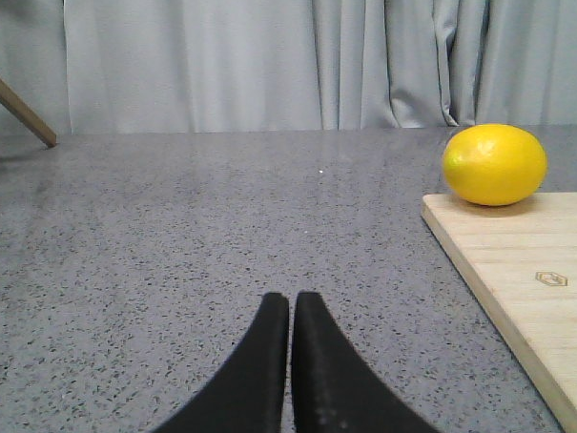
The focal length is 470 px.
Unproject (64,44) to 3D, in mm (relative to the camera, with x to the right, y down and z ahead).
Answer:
(-313, -241, 654)

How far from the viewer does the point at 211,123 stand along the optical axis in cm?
71.4

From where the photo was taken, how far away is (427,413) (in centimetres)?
21.5

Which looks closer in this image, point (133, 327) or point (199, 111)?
point (133, 327)

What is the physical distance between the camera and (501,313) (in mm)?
257

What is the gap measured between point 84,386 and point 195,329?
0.062 metres

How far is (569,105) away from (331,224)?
0.549 metres

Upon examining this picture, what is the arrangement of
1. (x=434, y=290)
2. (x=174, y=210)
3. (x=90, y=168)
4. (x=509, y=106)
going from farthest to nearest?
(x=509, y=106) → (x=90, y=168) → (x=174, y=210) → (x=434, y=290)

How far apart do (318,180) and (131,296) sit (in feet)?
0.823

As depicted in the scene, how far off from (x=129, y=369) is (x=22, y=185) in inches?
13.69

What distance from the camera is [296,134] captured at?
2.253 ft

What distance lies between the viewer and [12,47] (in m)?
0.650

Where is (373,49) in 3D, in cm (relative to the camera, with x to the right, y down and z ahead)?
(12.0, -23.7, 65.7)

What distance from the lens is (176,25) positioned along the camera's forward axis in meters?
0.653

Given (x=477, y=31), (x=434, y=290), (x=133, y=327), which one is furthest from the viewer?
(x=477, y=31)

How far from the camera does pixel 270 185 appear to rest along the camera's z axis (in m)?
0.491

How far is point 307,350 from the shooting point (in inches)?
3.48

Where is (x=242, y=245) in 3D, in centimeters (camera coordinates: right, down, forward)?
(-3.6, 2.2, 36.6)

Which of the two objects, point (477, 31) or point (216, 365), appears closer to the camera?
point (216, 365)

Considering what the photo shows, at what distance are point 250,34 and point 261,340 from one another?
25.09 inches

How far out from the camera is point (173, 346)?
0.260m

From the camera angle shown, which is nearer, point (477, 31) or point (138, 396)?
point (138, 396)

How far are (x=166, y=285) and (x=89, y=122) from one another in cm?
47.6
